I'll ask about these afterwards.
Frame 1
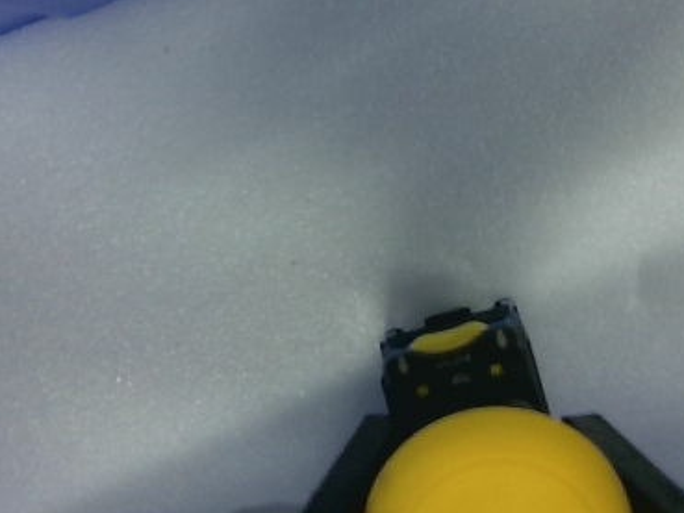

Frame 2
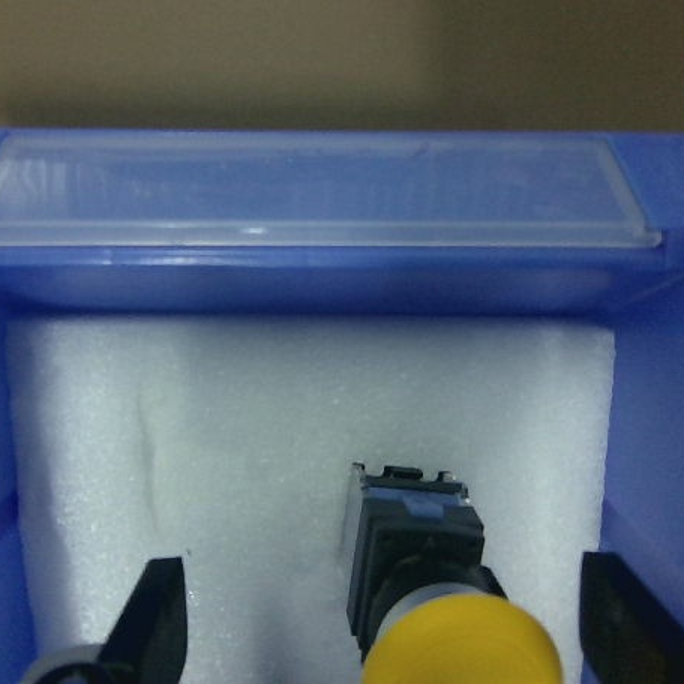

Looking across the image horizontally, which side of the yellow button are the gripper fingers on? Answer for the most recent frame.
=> left
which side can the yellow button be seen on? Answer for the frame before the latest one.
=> right
